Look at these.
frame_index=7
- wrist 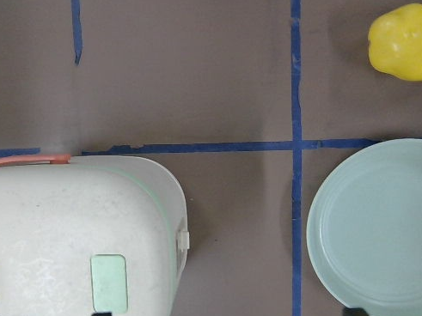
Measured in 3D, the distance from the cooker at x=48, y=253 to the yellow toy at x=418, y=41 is 0.37 meters.
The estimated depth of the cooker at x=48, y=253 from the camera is 0.29 meters.
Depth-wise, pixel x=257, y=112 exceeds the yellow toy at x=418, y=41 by 0.07 meters.
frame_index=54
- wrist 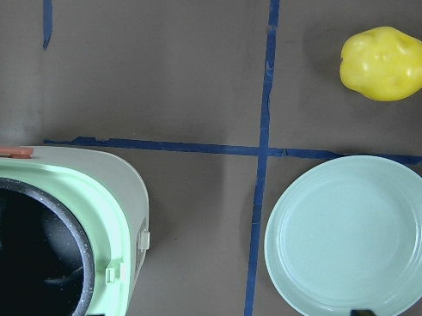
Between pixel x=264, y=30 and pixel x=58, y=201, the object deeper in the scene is pixel x=264, y=30.
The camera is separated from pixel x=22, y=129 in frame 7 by 0.47 meters.
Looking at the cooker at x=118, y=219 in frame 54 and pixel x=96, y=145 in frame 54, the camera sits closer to the cooker at x=118, y=219 in frame 54.
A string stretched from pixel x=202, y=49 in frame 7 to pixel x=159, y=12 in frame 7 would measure 0.06 meters.
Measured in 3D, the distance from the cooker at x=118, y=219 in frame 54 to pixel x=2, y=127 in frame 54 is 0.24 meters.
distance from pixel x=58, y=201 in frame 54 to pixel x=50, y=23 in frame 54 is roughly 0.25 meters
